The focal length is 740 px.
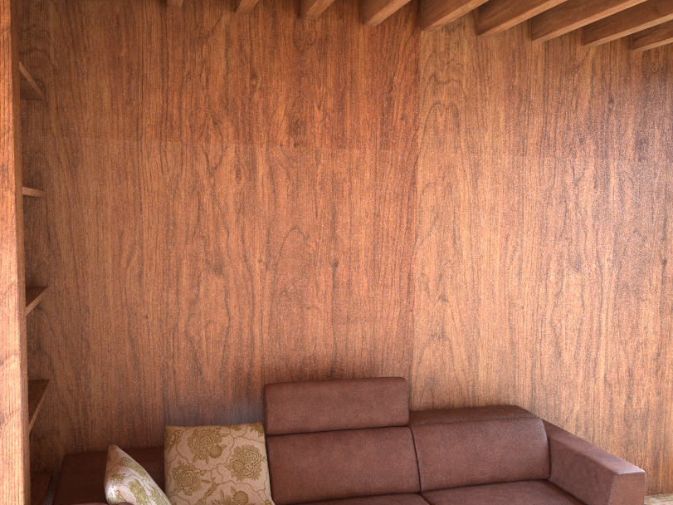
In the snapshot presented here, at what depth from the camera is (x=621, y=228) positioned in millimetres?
3694

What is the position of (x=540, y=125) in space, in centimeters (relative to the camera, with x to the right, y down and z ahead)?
(98, -61, 354)

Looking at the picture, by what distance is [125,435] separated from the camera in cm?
309

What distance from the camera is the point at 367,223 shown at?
3328 millimetres

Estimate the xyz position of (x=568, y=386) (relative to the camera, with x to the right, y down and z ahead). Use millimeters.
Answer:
(1172, 676, 3664)

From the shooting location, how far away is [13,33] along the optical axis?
7.12 ft

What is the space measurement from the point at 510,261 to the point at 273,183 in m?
1.21

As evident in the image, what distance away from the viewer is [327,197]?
327cm

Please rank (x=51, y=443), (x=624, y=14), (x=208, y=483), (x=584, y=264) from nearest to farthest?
(x=208, y=483), (x=51, y=443), (x=624, y=14), (x=584, y=264)

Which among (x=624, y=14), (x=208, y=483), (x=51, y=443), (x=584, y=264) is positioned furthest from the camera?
(x=584, y=264)

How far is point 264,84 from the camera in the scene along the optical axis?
3.17 metres

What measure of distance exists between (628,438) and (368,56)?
7.73 feet

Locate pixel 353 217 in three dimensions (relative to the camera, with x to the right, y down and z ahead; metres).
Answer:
(0.07, -0.16, 3.31)

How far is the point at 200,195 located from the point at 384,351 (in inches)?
42.9

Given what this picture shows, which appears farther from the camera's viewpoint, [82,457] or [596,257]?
[596,257]

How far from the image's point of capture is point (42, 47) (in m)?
2.93

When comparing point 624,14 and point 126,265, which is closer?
point 126,265

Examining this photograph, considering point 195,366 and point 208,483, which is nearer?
point 208,483

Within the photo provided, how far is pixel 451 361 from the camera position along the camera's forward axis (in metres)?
3.48

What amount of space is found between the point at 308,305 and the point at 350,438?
62 cm

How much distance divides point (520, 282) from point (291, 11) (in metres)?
1.64

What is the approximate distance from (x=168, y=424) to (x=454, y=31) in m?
2.16

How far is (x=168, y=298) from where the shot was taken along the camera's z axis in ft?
10.2
